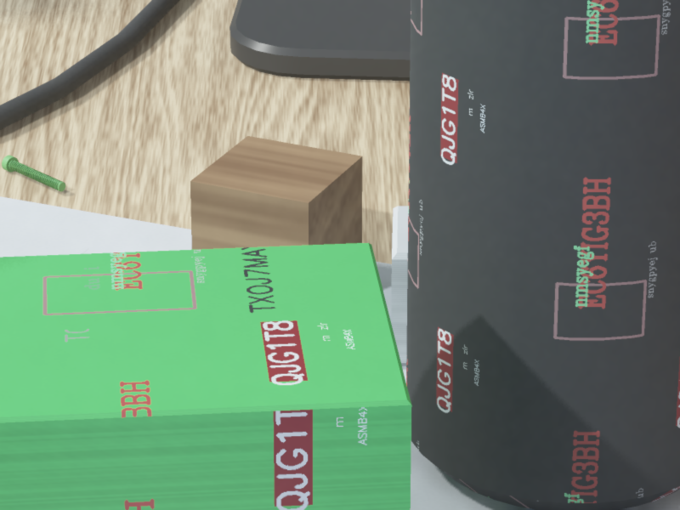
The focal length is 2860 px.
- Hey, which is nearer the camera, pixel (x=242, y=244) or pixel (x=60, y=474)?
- Pixel (x=60, y=474), I think.
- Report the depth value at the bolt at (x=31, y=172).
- It's roughly 84.1 centimeters from the lens.
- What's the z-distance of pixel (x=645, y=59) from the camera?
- The camera is 61.3 centimeters from pixel (x=645, y=59).
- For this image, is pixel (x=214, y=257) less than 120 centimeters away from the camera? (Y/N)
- Y.
